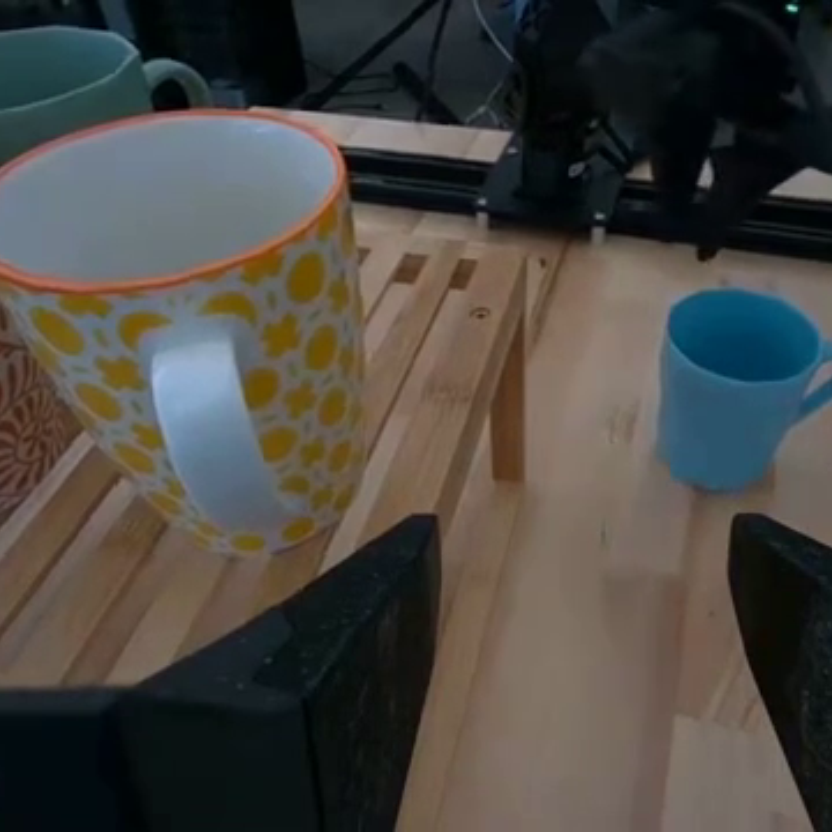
Q: If your gaze crosses the photo side to side and lands on the green mug at pixel (21, 84) earlier than the blue mug at pixel (745, 350), which edge is it heading toward, left or right?
A: right
Q: If you stood where the camera is, facing the same way, which way, left or right, would you turn your head to look straight at the blue mug at pixel (745, 350)?
A: right
Q: Which of the green mug at pixel (21, 84) or the blue mug at pixel (745, 350) survives longer if the picture is cropped downward from its top?
A: the blue mug
Q: From the camera's view, is it untrue that the green mug at pixel (21, 84) is not to the right of the yellow-dotted mug at pixel (160, 229)?
A: no
Q: With only the camera's flash lighting them and equally reflective surfaces, which should I tell someone will look dimmer, the blue mug at pixel (745, 350) or the yellow-dotted mug at pixel (160, 229)?
A: the blue mug
Q: Suppose the yellow-dotted mug at pixel (160, 229) gets nudged to the right in the picture; would it end up more centred?
A: yes
